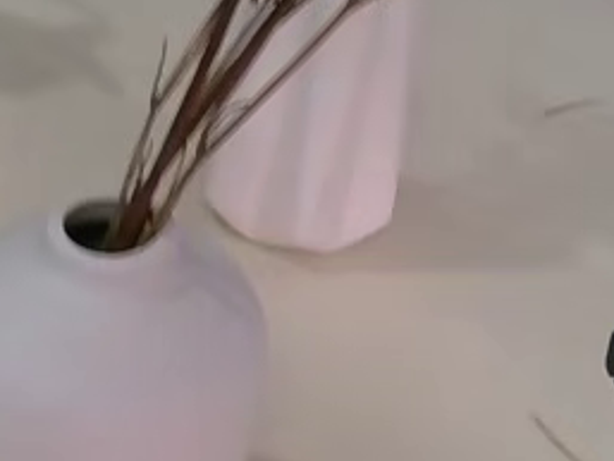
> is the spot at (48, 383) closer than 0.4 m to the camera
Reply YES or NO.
YES.
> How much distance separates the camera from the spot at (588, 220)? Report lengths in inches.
16.8
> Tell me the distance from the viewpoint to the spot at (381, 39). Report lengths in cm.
32.3
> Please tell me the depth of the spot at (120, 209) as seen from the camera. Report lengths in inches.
7.6
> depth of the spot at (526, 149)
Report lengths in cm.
46.7
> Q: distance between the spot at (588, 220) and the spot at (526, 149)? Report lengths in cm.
5.6
